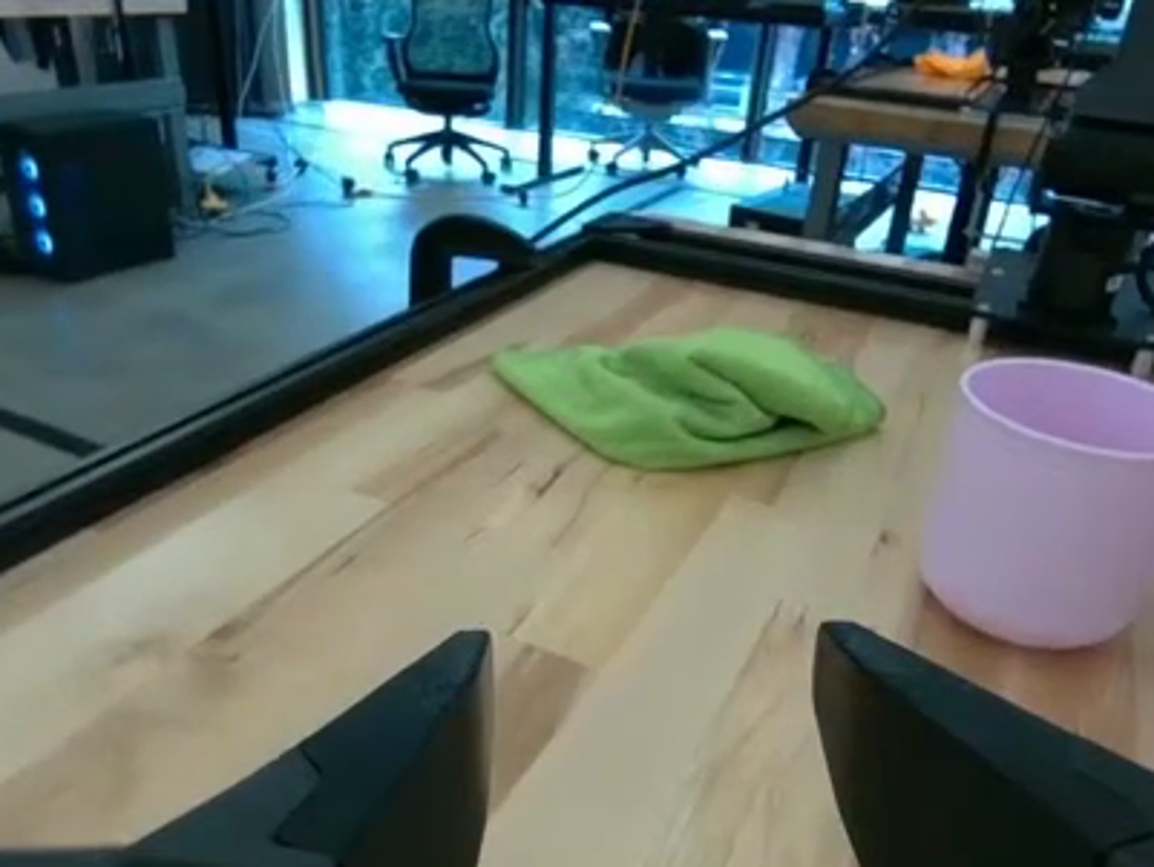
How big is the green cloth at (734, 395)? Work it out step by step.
Physical span ~ 17.4 cm
Endpoints: (547, 414), (862, 383)
Span in pixels = sqrt((862 - 547)**2 + (414 - 383)**2) = 317 px
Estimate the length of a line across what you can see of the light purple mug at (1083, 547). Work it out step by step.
Physical span ~ 11.1 cm
Endpoints: (1057, 648), (1129, 378)
Span in pixels = sqrt((1129 - 1057)**2 + (648 - 378)**2) = 279 px
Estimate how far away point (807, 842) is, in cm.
27.3
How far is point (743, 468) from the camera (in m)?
0.473
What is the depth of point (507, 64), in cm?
476.2
